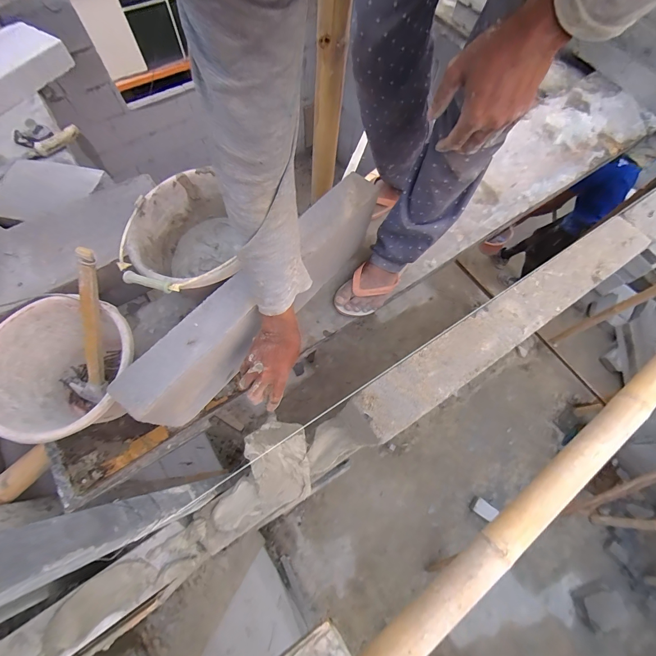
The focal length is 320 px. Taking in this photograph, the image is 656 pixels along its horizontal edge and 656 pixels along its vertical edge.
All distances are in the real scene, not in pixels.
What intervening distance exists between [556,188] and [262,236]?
1008mm

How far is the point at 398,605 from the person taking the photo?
83.95 inches

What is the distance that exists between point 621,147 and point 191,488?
5.132 feet

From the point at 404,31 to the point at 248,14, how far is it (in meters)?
0.373

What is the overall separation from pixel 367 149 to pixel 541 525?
1.179 metres

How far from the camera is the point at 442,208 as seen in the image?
0.593 m

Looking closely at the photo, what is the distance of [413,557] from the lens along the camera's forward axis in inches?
91.52

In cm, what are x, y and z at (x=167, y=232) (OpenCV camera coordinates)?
(-34.3, -20.3, 67.9)

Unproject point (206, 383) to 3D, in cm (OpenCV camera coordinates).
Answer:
(-22.5, 10.3, 58.7)

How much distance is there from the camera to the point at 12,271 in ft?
2.136

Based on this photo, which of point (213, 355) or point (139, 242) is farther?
point (139, 242)

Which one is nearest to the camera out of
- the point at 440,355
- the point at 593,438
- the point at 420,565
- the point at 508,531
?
the point at 440,355

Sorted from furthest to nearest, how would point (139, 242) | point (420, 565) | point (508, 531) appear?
point (420, 565)
point (508, 531)
point (139, 242)

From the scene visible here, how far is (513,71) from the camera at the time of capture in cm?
32.9

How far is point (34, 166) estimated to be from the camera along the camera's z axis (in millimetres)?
875

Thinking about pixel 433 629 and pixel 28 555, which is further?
pixel 433 629

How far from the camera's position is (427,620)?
0.633 meters

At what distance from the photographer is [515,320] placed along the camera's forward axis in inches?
19.09

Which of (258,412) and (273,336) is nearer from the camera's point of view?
(273,336)

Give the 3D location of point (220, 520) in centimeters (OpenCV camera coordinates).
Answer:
(-18.1, 32.5, 53.5)

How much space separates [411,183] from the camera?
0.615 m

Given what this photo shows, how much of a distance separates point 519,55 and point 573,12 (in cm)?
4.7

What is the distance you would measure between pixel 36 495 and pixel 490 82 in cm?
115.7
